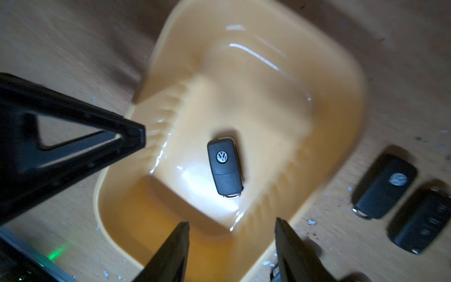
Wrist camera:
[request] How much reach is still needed along the approach axis to get level with the black car key at [223, 155]?
[1] 4.8 centimetres
[2] 8.5 centimetres
[3] 15.3 centimetres
[reply] [2]
[request] Estimate how far the black car key at [223, 155] sits to the left or right of the gripper tips.
[reply] 0.7 centimetres to the left
